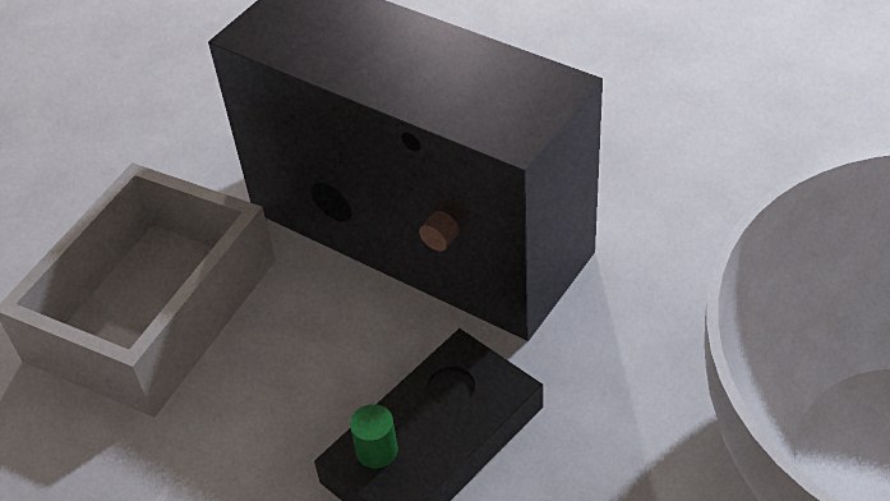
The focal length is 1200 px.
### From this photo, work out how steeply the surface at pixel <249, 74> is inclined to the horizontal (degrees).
90

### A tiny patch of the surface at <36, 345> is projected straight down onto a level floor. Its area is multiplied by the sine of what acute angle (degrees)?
0

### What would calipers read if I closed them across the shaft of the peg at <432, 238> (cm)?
1.7

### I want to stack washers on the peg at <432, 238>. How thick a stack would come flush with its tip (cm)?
1.2

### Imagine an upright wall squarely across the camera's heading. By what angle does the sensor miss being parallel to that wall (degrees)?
48

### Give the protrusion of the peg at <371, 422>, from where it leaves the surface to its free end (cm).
2.4

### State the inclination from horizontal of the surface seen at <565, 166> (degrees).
90

